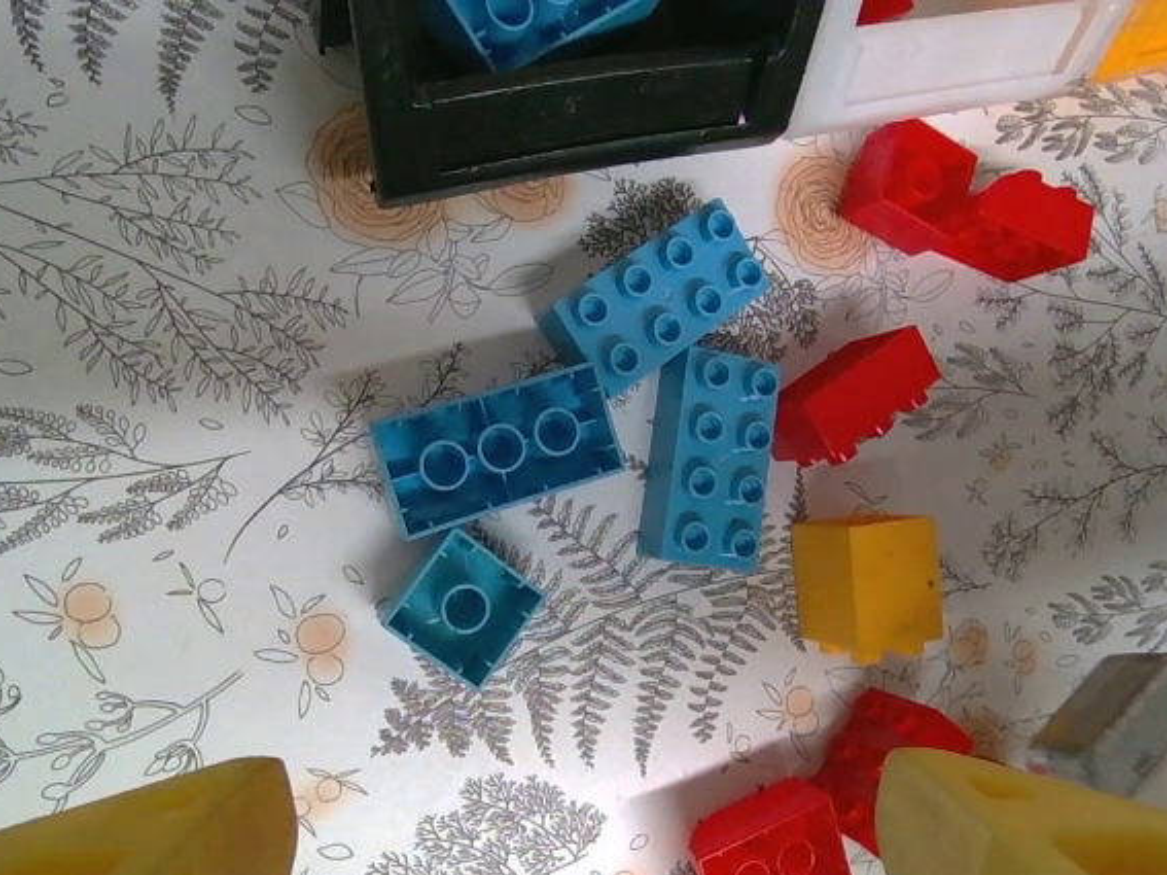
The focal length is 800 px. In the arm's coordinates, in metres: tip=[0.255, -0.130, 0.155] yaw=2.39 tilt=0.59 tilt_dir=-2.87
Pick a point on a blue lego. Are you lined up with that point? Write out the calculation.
Blue lego: at (466, 608)
Going straight down, the gripper lands at: (428, 646)
Offset right in the picture ≈ 0.010 m
Offset up in the picture ≈ 0.010 m
Picture right, in the arm's axes = (cos(yaw), sin(yaw)) = (cos(2.39), sin(2.39)) = (-0.731, 0.683)
Picture up, in the arm's axes = (-sin(yaw), cos(yaw)) = (-0.683, -0.731)
Move = offset right × picture right + offset up × picture up = 0.010 × (-0.731, 0.683) + 0.010 × (-0.683, -0.731) = (-0.014, 0.000) m
New position = tip + move = (0.255, -0.130) + (-0.014, 0.000) = (0.241, -0.130) m
Distance to move = √((-0.014)² + 0.000²) = 0.014 m
Lined up (within 0.02 m)? 0.014 < 0.02, so yes
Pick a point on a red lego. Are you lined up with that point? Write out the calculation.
Red lego: at (772, 859)
Going straight down, the gripper lands at: (428, 646)
Offset right in the picture ≈ 0.103 m
Offset up in the picture ≈ -0.071 m
Picture right, in the arm's axes = (cos(yaw), sin(yaw)) = (cos(2.39), sin(2.39)) = (-0.731, 0.683)
Picture up, in the arm's axes = (-sin(yaw), cos(yaw)) = (-0.683, -0.731)
Move = offset right × picture right + offset up × picture up = 0.103 × (-0.731, 0.683) + (-0.071) × (-0.683, -0.731) = (-0.027, 0.122) m
New position = tip + move = (0.255, -0.130) + (-0.027, 0.122) = (0.228, -0.008) m
Distance to move = √((-0.027)² + 0.122²) = 0.125 m
Lined up (within 0.02 m)? 0.125 ≥ 0.02, so no
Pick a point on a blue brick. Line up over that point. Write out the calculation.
Blue brick: at (653, 303)
Going straight down, the gripper lands at: (428, 646)
Offset right in the picture ≈ 0.065 m
Offset up in the picture ≈ 0.095 m
Picture right, in the arm's axes = (cos(yaw), sin(yaw)) = (cos(2.39), sin(2.39)) = (-0.731, 0.683)
Picture up, in the arm's axes = (-sin(yaw), cos(yaw)) = (-0.683, -0.731)
Move = offset right × picture right + offset up × picture up = 0.065 × (-0.731, 0.683) + 0.095 × (-0.683, -0.731) = (-0.112, -0.025) m
New position = tip + move = (0.255, -0.130) + (-0.112, -0.025) = (0.143, -0.155) m
Distance to move = √((-0.112)² + (-0.025)²) = 0.115 m
Lined up before the move (within 0.02 m)? 0.115 ≥ 0.02, so no
